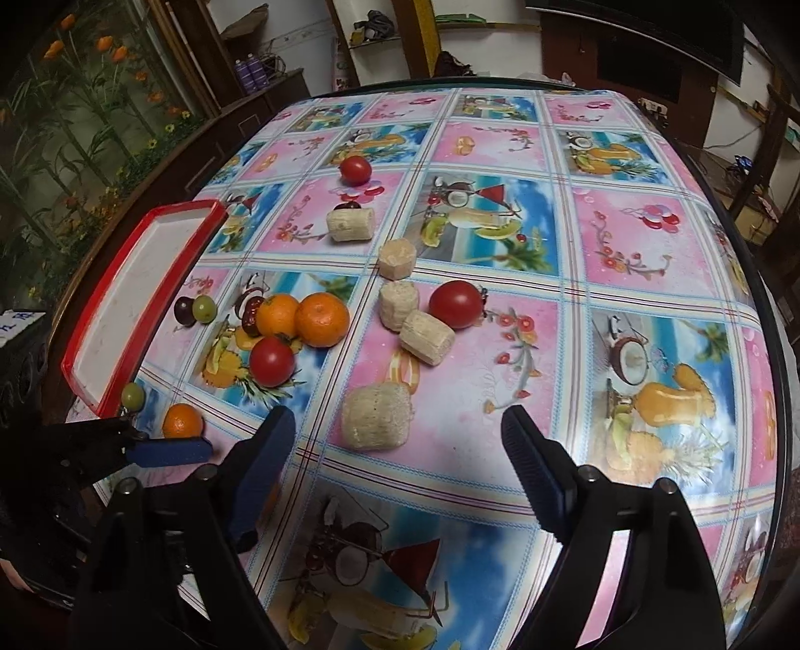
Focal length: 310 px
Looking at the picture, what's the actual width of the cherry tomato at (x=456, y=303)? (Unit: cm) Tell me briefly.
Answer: 3.1 centimeters, roughly.
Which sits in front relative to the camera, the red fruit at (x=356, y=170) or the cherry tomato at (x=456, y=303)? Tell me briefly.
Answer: The cherry tomato is nearer.
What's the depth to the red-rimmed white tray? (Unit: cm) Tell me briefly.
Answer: Roughly 30.8 centimeters.
